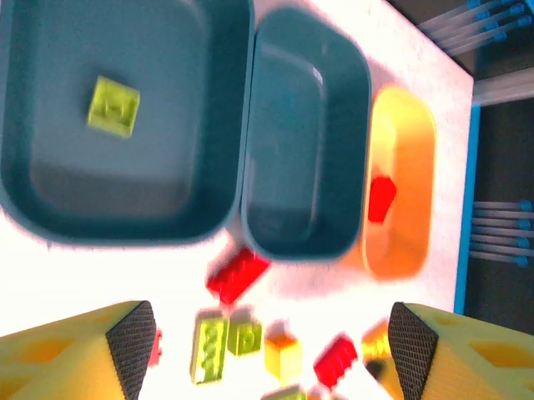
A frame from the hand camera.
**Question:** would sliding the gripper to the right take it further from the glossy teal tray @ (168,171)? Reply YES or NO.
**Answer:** YES.

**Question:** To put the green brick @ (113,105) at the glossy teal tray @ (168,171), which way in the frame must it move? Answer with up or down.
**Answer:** Down.

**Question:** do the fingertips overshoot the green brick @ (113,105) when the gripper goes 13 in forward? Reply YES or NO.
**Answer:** YES.

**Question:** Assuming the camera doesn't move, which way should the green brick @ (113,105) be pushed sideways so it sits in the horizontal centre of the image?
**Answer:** Right.

